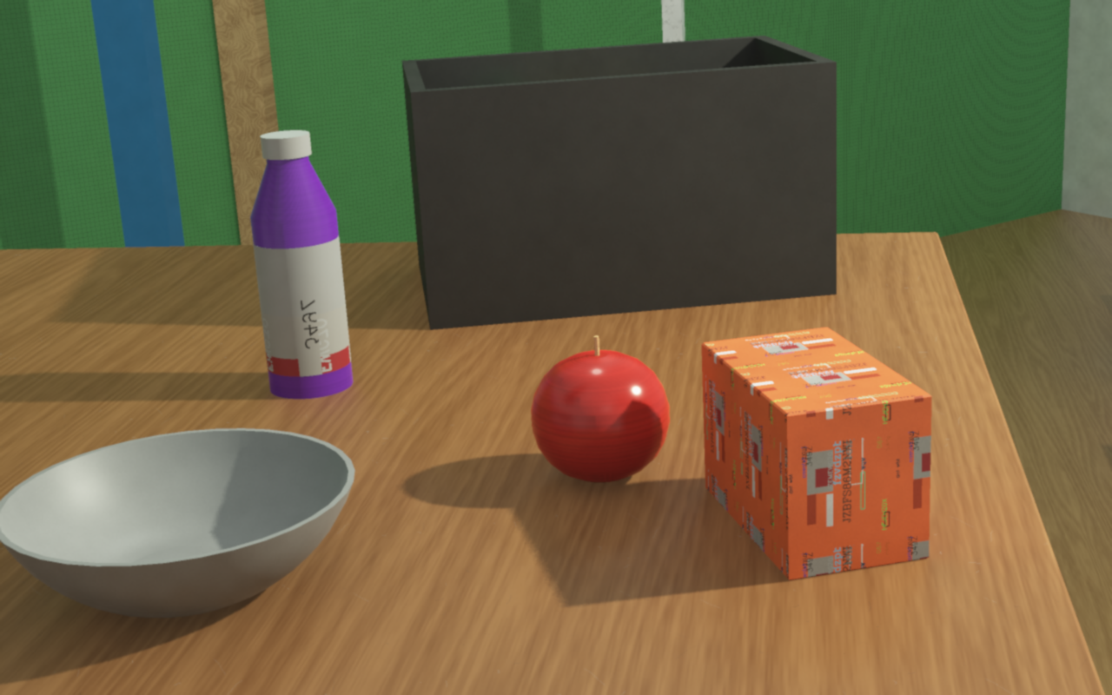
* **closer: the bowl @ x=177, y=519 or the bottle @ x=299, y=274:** The bowl.
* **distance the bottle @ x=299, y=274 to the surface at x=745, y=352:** 32.1 centimeters.
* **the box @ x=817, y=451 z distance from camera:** 67.6 centimeters.
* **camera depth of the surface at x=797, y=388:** 69.9 centimeters.
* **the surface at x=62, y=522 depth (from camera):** 73.9 centimeters.
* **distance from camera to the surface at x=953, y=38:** 477.5 centimeters.
